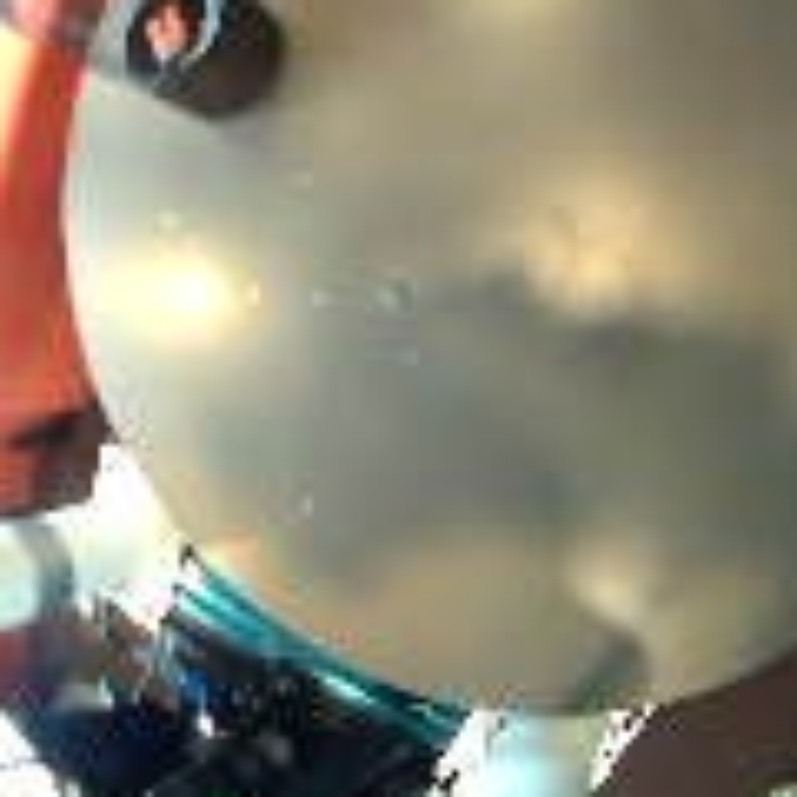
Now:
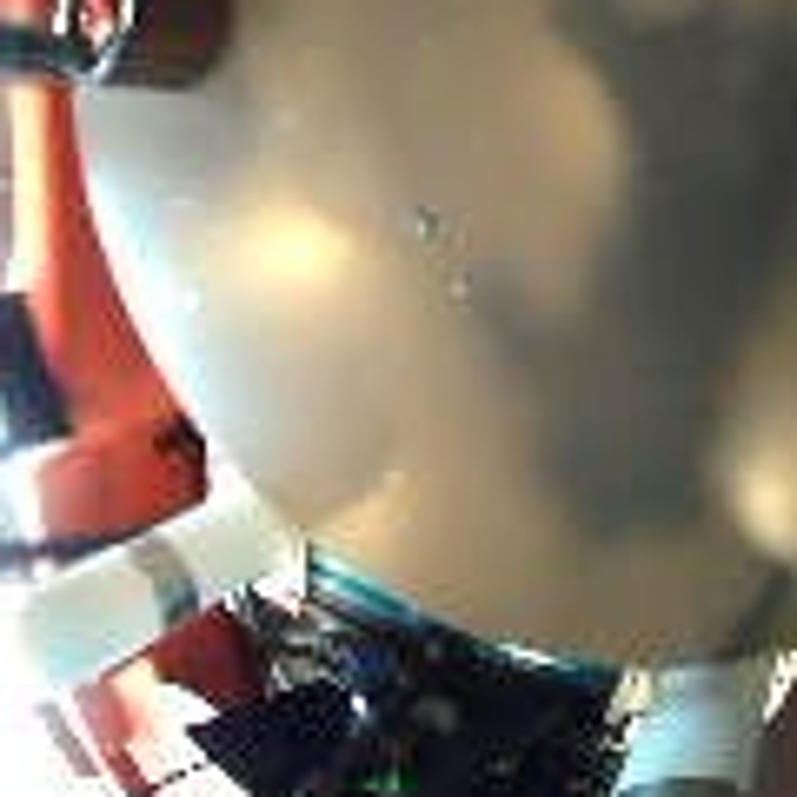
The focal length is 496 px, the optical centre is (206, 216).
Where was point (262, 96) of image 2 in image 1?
[282, 152]
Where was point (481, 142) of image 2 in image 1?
[461, 250]
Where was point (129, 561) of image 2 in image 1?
[16, 541]
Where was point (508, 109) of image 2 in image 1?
[489, 232]
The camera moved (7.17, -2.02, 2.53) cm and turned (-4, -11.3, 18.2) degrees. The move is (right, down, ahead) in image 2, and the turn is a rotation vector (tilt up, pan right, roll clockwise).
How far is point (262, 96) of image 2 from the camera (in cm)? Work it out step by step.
Match in image 1: (282, 152)
Lens distortion: small
Without the rotation = (282, 152) rotated by (4, 11.3, -18.2) degrees = (355, 75)
Shift in x = 355 - 262 = 93 px
Pixels from centre = 355 - 206 = 149 px
Depth = (focal length · move right - pixels from centre · move ahead) / shift = (496 · 7.17 - 149 · 2.53) / 93 = (3556.32 - 376.97) / 93 = 3179.35 / 93 = 34.2 cm
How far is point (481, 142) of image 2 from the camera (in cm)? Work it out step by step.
Match in image 1: (461, 250)
Lens distortion: too large to triangulate
Estimated depth ≈ 22.9 cm
